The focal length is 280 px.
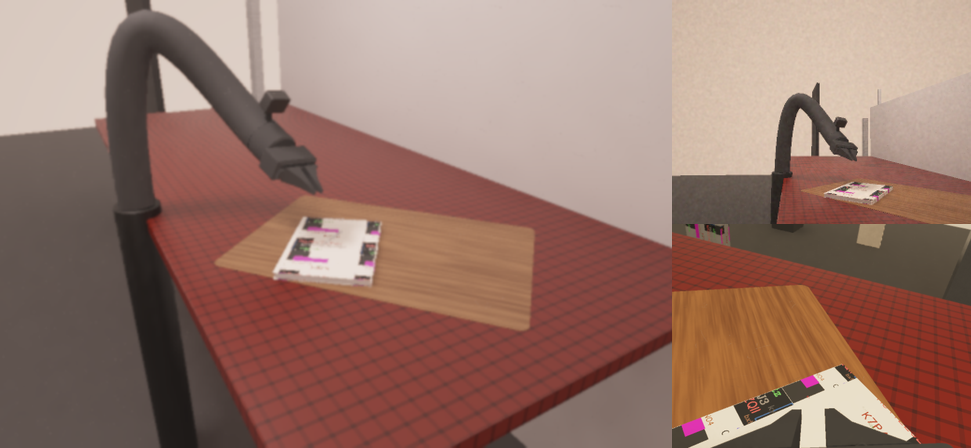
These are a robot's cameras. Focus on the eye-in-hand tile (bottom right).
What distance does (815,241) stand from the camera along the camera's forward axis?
273.4 cm

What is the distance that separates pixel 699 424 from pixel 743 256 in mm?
410

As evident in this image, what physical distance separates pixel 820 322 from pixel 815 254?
7.026 feet

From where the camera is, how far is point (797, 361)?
1.091ft

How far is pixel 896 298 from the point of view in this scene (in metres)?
0.499

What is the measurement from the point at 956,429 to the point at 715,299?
0.355 m

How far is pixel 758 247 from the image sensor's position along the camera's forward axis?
2.402 metres

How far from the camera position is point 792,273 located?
0.533 meters

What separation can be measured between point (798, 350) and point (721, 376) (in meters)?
0.096

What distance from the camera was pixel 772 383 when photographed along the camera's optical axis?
30.0cm

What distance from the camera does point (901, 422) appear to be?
0.280 metres

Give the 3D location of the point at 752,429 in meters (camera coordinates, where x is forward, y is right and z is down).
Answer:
(0.240, -0.059, 0.079)

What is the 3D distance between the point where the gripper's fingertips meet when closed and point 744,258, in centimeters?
47.5

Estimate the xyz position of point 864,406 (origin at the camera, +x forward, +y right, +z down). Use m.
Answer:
(0.276, 0.042, 0.068)

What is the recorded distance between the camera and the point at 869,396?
286mm

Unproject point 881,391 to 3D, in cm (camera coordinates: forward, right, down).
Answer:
(31.0, 6.6, 6.1)

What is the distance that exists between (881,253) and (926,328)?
241.1cm

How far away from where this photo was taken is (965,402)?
0.312 m

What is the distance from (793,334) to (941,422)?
20.2 centimetres
